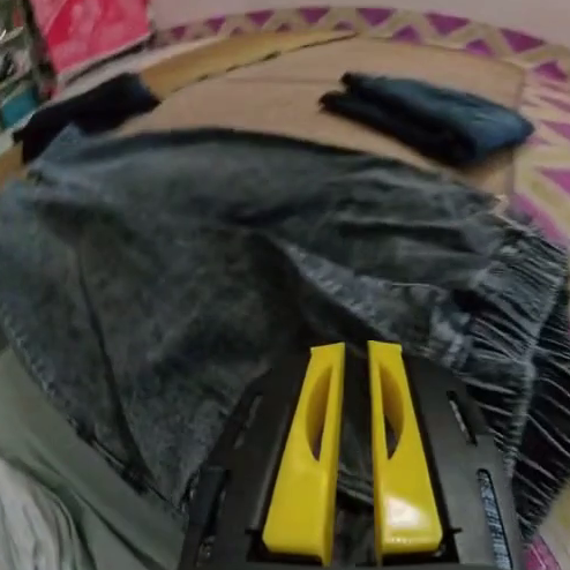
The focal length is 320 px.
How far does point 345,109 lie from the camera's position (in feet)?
1.851

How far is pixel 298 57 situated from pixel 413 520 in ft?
4.598

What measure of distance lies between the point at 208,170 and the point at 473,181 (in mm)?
374

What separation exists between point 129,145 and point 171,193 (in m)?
0.289

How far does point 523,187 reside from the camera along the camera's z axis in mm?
386

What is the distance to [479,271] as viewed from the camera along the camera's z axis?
0.815ft

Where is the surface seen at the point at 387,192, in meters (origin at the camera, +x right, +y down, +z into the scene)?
(0.115, -0.113, 0.370)

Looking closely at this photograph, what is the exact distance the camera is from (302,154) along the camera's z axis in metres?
0.461

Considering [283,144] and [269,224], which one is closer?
[269,224]

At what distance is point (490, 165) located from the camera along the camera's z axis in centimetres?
42.5

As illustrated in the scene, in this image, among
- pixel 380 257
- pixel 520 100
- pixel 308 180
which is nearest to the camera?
pixel 380 257

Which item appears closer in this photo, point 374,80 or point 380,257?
point 380,257

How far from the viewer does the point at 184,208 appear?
41.0cm

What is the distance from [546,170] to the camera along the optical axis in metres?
0.428

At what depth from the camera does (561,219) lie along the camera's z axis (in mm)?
336

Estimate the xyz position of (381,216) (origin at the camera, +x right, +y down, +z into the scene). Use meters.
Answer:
(0.100, -0.076, 0.339)

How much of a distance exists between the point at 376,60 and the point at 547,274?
1122mm

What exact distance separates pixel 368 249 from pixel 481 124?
329 mm

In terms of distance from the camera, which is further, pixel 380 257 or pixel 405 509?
pixel 380 257

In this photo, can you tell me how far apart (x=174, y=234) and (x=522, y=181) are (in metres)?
0.481

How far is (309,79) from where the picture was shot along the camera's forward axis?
830 mm

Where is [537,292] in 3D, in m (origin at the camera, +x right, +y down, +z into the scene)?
(0.215, -0.002, 0.227)

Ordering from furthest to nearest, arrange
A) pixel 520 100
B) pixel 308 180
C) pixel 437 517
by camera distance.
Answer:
pixel 520 100 > pixel 308 180 > pixel 437 517
